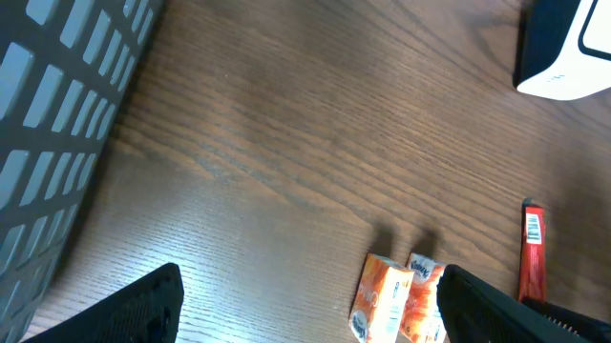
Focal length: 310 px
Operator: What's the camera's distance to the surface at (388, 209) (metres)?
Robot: The depth is 0.314 m.
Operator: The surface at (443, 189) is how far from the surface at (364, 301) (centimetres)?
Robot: My estimate is 14.4 cm.
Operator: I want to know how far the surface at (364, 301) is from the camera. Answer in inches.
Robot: Approximately 11.2 in.
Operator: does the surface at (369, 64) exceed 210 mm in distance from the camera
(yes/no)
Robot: Yes
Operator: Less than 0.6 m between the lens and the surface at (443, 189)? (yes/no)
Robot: Yes
